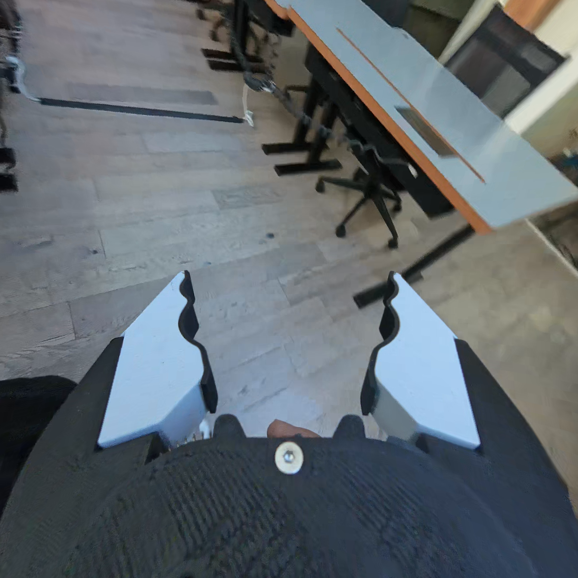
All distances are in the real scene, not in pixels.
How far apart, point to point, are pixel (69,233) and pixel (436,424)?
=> approximately 1.468 m
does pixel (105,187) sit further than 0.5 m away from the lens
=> yes
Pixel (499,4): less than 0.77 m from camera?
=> no
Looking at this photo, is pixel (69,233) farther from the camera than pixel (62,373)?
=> yes
